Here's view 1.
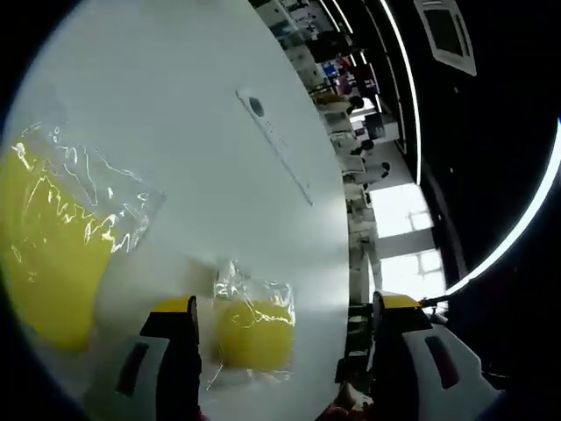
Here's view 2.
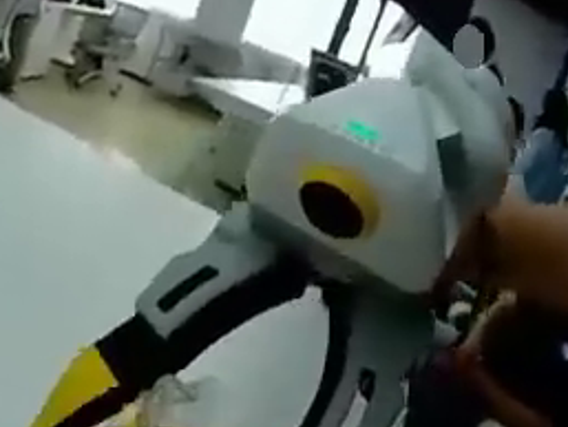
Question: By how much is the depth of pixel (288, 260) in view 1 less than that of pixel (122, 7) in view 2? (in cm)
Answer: 423.0 cm

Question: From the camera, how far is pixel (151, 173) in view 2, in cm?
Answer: Around 304.2 cm

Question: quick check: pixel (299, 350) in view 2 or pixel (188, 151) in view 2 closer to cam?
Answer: Pixel (299, 350) in view 2

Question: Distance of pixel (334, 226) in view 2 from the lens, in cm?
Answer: Around 14.9 cm

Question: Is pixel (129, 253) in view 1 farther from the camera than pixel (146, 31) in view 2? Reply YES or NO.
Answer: NO

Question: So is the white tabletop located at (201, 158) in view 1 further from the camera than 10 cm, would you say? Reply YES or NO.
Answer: YES

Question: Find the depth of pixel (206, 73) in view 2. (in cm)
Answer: Around 507.2 cm

